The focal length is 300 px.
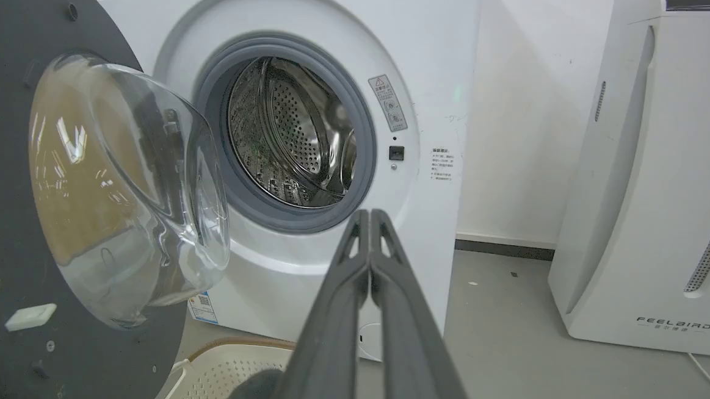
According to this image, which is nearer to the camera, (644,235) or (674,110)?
(674,110)

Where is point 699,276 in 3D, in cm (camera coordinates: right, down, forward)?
(64.6, 14.4, 51.1)

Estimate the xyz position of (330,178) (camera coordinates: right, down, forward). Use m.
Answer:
(-0.072, -0.065, 0.918)

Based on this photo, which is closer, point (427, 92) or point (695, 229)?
point (427, 92)

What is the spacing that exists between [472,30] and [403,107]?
122 millimetres

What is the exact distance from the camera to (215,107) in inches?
21.10

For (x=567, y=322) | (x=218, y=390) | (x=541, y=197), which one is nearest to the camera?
(x=218, y=390)

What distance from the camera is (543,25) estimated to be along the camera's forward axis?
0.711m

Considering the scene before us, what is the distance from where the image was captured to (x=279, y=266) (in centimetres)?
59.9

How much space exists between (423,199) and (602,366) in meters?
0.580

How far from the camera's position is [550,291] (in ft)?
2.685

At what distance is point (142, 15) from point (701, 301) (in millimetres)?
1120

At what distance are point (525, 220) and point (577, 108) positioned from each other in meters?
0.341

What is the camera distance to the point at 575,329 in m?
0.658

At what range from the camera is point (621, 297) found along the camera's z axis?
58.1 cm

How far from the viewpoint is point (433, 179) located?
42.8 centimetres

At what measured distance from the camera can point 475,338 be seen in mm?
701
